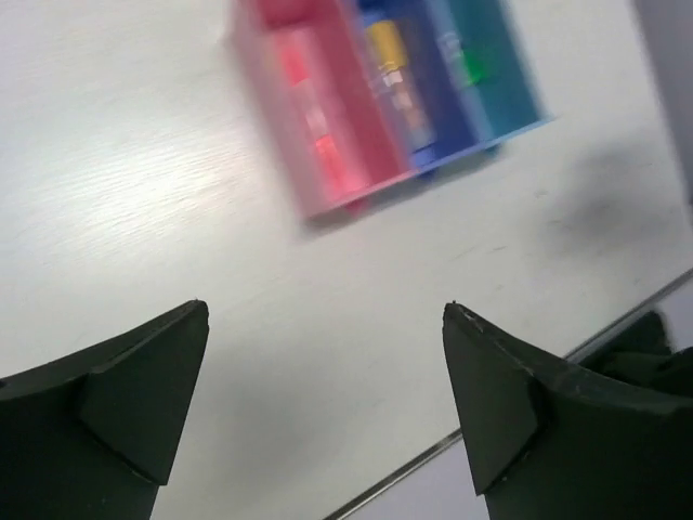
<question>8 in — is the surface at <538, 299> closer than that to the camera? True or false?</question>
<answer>False</answer>
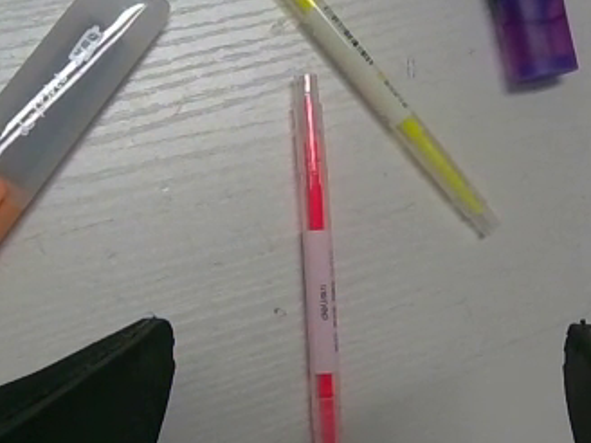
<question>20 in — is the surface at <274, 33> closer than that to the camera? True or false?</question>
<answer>True</answer>
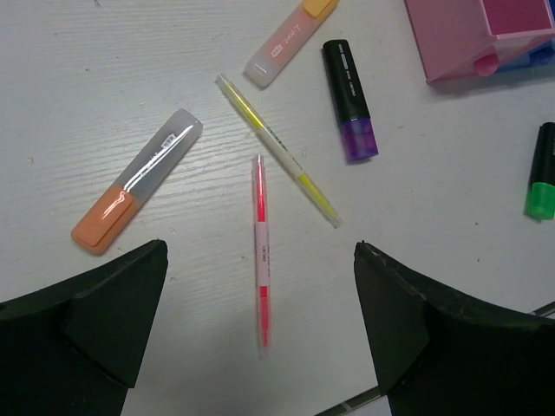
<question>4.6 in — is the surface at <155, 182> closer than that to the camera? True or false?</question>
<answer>False</answer>
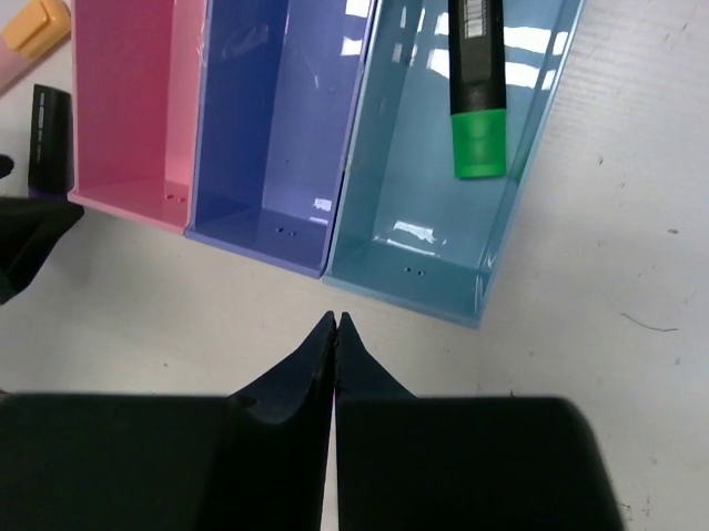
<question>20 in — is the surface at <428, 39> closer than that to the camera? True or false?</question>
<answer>True</answer>
